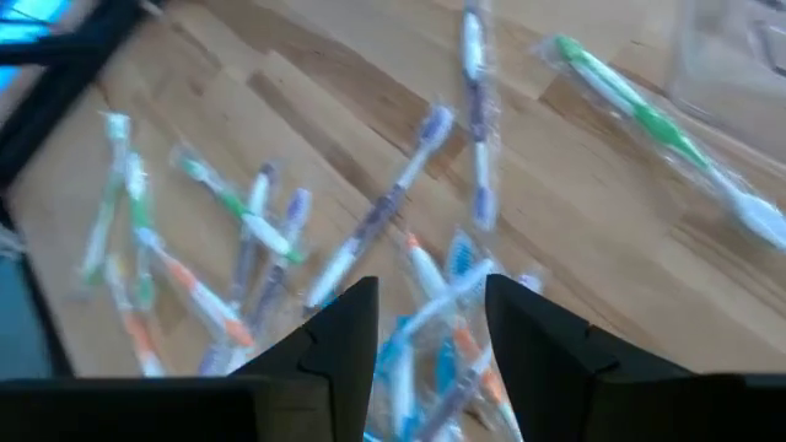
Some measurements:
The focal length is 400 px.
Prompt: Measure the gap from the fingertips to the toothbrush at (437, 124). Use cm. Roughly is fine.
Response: That's about 21cm.

